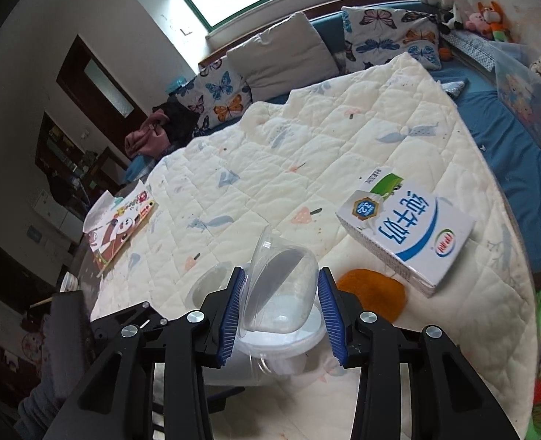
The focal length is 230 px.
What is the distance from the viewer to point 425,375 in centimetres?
4.6

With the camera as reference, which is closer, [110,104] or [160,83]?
[160,83]

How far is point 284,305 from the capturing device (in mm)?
111

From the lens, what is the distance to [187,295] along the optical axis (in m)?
0.28

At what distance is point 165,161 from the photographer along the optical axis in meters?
0.64

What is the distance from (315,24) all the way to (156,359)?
1.59 metres

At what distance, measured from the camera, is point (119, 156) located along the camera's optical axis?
2523 mm

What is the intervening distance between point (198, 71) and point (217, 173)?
172.2cm

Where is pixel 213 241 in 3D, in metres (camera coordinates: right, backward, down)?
(-0.081, -0.316, 0.031)

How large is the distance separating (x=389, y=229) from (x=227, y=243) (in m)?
0.21

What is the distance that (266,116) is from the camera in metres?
0.44

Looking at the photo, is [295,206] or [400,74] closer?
[295,206]

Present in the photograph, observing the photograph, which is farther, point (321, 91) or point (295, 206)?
point (321, 91)

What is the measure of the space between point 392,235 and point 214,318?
0.455 ft

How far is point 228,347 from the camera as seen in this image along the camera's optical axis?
0.239ft

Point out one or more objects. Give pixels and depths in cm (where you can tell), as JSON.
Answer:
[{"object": "picture book", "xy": [121, 225], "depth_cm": 52.8}, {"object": "white milk carton", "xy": [407, 225], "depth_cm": 15.1}, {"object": "orange peel", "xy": [371, 291], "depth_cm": 15.7}, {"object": "white quilt", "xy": [297, 155], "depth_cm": 33.0}, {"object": "clear plastic cup", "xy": [279, 291]}, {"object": "white plastic tub", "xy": [279, 338], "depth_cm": 11.1}]

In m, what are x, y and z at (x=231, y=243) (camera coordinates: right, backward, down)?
(-0.051, -0.296, 0.031)

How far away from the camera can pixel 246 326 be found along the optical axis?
0.11m
